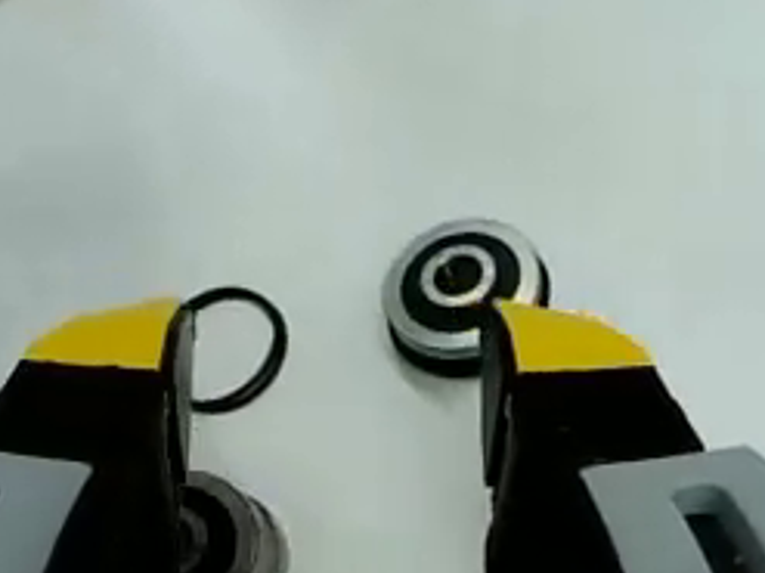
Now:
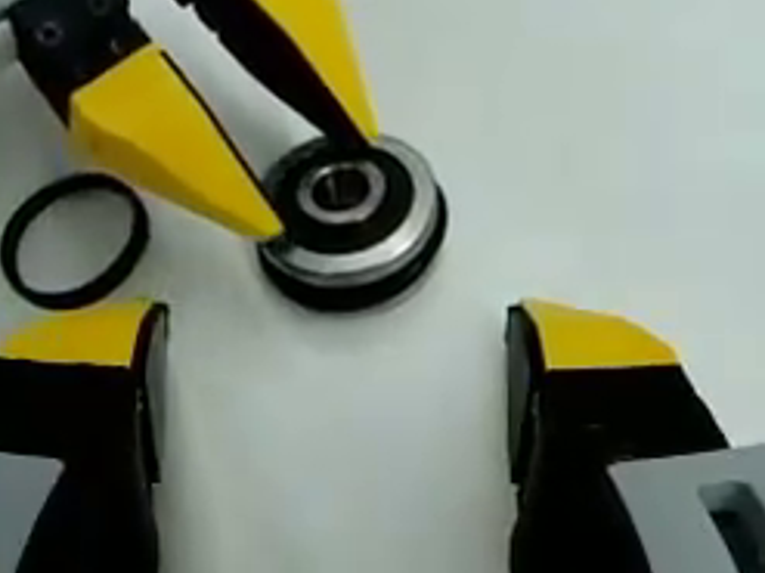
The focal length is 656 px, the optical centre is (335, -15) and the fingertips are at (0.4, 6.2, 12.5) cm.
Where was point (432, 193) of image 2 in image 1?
[535, 267]
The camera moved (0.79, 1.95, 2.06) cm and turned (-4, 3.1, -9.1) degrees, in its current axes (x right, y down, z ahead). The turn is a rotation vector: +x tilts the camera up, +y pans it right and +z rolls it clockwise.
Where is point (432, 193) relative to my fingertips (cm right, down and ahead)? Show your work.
In image 1: (535, 267)
Lens distortion: too large to triangulate
Depth ≈ 13.6 cm
Right of the camera ≈ 2.1 cm
Down from the camera ≈ 4.5 cm
From the fingertips = (right, down, depth) - fingertips = (2.1, 4.5, 13.6) - (0.4, 6.2, 12.5) = (1.7, -1.7, 1.1) cm
Would closing now pinch that exact spot? maybe
